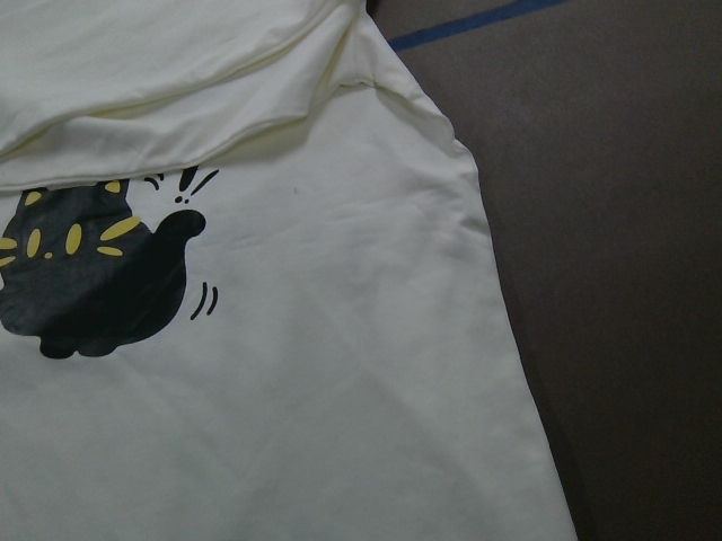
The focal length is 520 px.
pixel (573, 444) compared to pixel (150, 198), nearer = pixel (573, 444)
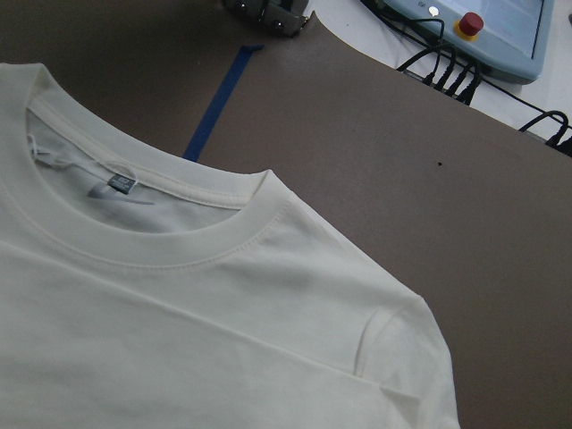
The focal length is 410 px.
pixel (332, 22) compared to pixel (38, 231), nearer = pixel (38, 231)
